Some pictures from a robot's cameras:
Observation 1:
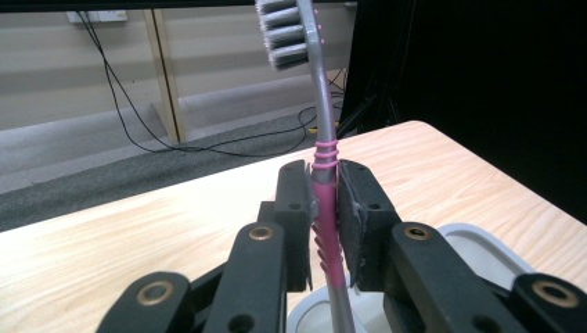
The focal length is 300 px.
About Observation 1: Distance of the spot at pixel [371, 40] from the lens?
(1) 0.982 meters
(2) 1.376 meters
2
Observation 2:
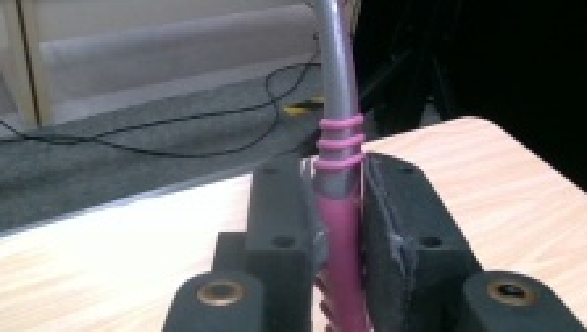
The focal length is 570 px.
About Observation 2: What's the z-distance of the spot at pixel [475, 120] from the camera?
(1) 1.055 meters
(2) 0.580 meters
2
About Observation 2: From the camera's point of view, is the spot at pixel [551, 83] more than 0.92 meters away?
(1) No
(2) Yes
2
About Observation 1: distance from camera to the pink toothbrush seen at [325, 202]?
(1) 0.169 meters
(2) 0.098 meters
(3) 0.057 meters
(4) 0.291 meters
2
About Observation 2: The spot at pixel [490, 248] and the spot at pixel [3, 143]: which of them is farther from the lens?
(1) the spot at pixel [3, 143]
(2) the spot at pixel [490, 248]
1
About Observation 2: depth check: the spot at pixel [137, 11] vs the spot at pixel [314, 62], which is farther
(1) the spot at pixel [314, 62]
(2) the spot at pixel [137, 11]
1
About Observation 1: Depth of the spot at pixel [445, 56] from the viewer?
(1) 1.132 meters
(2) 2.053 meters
1
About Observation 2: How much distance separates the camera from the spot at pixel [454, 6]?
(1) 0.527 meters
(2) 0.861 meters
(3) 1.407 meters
3
